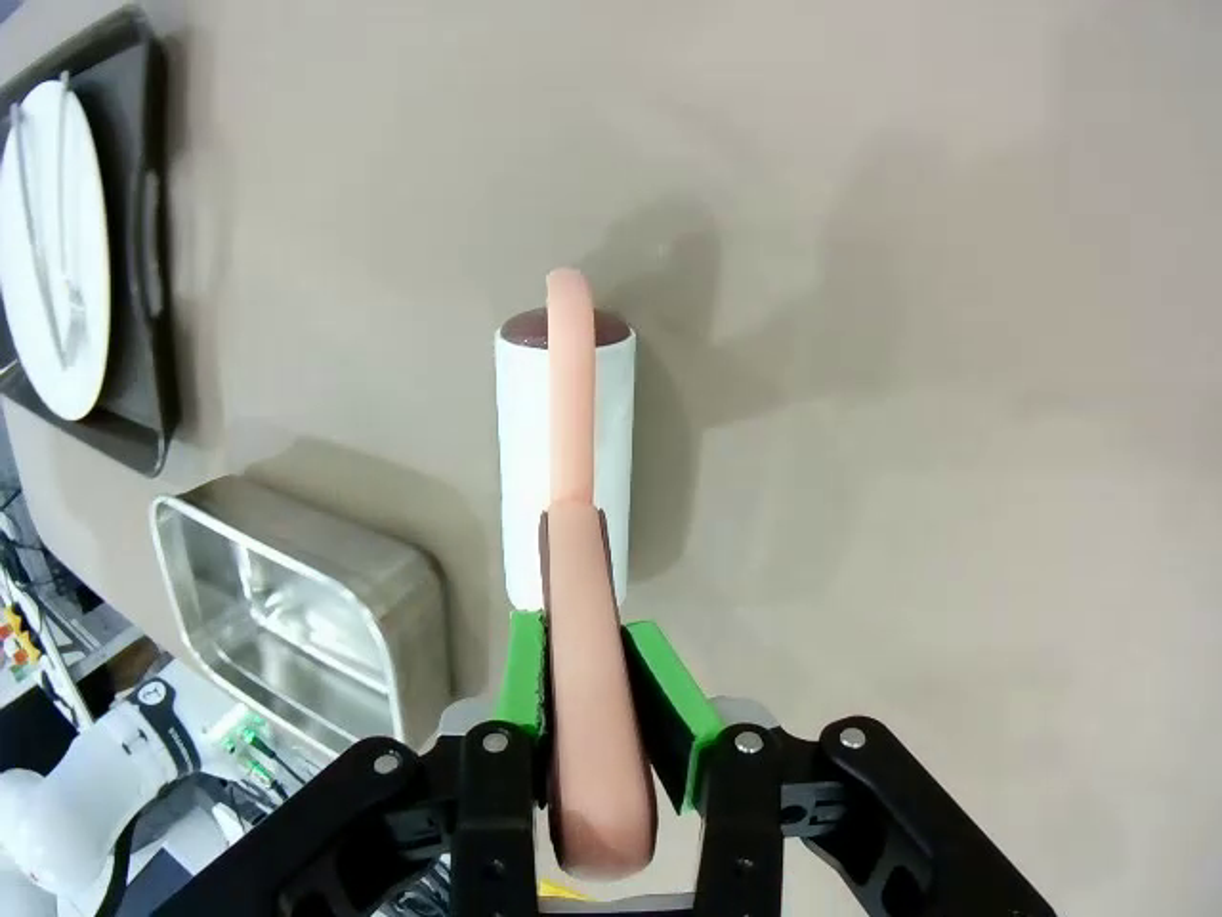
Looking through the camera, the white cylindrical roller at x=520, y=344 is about 7.3 inches away.
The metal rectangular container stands 2.3 inches high.
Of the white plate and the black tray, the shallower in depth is the black tray.
